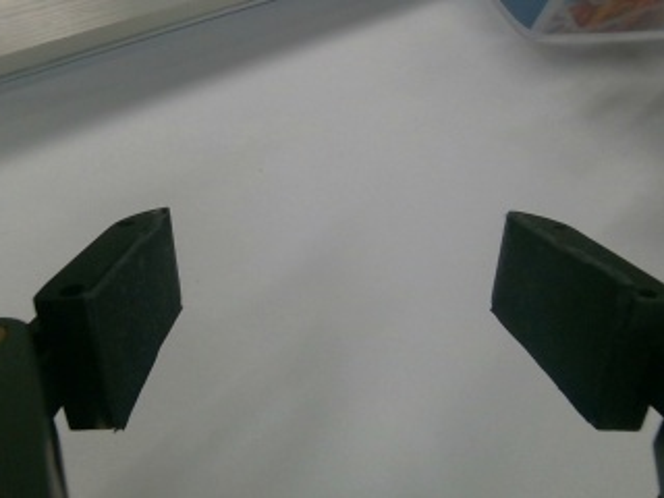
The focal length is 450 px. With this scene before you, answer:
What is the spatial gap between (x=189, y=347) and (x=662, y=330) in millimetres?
138

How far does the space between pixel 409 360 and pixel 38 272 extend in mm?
146

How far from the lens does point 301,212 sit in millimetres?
205

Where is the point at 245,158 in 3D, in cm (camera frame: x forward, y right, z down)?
(21.4, -4.2, -4.3)

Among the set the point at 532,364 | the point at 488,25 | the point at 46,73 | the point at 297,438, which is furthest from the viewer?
the point at 488,25

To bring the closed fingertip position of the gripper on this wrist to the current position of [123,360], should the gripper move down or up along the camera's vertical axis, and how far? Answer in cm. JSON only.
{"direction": "down", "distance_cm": 2.5}

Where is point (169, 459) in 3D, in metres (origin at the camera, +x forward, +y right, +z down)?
(0.141, -0.052, 0.068)

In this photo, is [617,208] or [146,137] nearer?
[146,137]

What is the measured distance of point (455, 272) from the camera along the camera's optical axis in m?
0.208

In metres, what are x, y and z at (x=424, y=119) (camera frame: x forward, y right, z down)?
(0.260, 0.052, -0.074)

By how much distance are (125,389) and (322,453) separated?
3.67 inches

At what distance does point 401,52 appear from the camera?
0.945 ft

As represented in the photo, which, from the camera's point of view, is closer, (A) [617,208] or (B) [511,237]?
(B) [511,237]

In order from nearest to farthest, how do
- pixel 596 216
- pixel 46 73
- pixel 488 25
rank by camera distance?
pixel 46 73 → pixel 596 216 → pixel 488 25

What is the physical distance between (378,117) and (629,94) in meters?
0.201

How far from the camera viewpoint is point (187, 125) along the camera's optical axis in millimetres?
217

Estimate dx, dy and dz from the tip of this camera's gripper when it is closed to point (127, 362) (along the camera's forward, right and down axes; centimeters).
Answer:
(-2.8, -3.6, 2.5)

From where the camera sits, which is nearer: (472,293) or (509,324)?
(509,324)

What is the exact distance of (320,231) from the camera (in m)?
0.202

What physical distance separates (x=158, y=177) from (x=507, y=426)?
17.7 centimetres

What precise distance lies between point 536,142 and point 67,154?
0.826 ft

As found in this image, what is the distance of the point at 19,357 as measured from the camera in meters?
0.064

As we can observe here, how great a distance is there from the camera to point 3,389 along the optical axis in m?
0.058

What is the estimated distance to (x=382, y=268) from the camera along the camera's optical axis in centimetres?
20.0

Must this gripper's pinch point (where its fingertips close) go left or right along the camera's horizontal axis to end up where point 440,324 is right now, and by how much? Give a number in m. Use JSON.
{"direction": "right", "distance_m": 0.047}

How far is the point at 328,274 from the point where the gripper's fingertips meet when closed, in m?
0.085

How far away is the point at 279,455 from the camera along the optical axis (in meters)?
0.150
